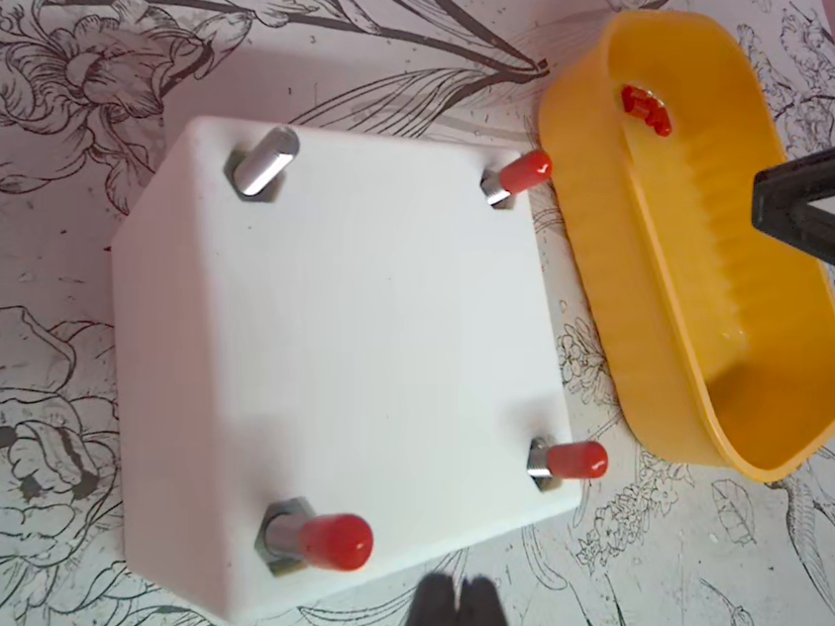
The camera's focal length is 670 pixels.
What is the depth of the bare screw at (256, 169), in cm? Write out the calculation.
Real size ≈ 1.9 cm
Opposite edges: (236, 190), (294, 132)
Size in the image = √((294 - 236)² + (190 - 132)²) = 82 px
Depth = focal length × real size / size in the image = 670 × 1.9 / 82 = 15.5 cm
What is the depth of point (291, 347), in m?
0.159
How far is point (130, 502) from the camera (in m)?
0.211
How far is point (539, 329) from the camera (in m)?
0.206
